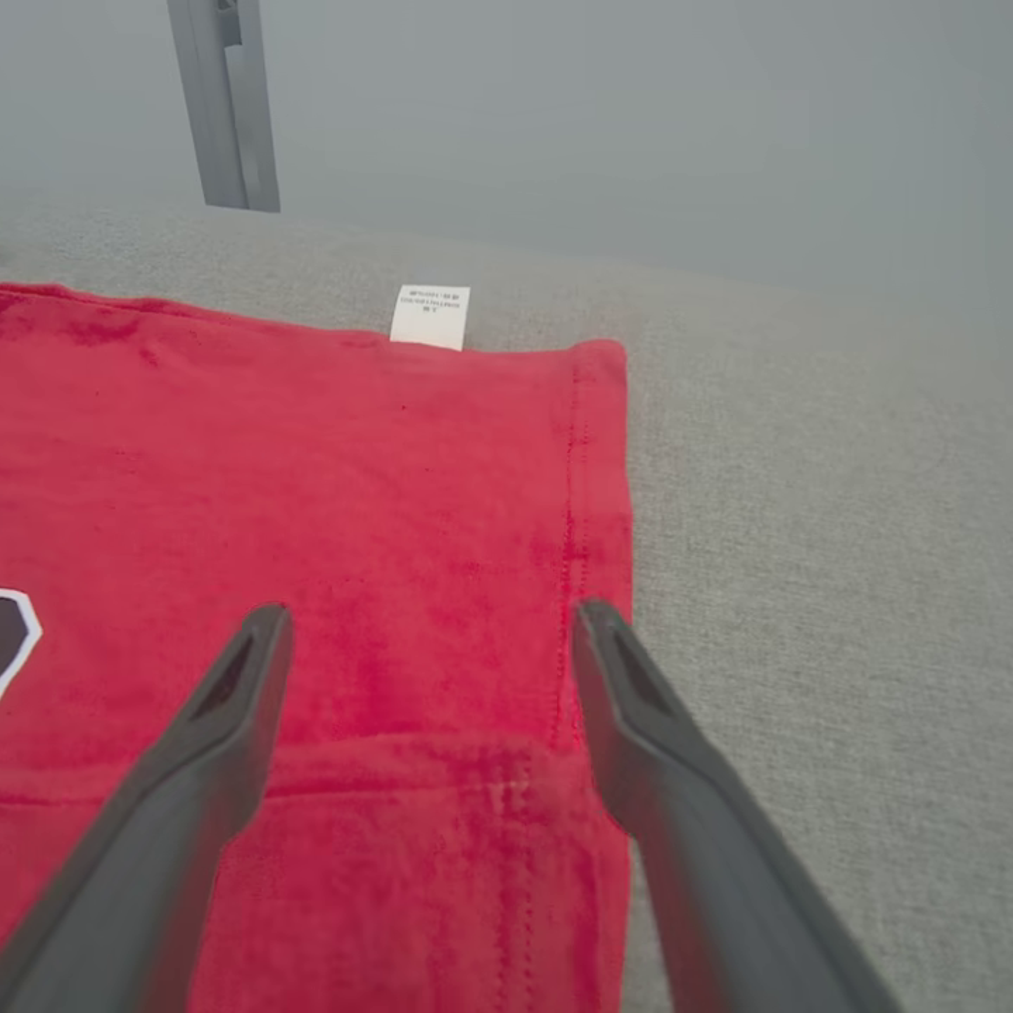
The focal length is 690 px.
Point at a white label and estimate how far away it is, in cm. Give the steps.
Location: (431, 304)
Endpoints: (394, 310), (465, 319)
Size in pixels = sqrt((465 - 394)^2 + (319 - 310)^2) = 72 px
Real size ≈ 2.7 cm
Distance = focal length * real size / size in pixels = 690 * 2.7 / 72 = 25.9 cm
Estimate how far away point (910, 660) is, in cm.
17.4
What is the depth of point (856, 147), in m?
0.497
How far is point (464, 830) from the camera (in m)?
0.126
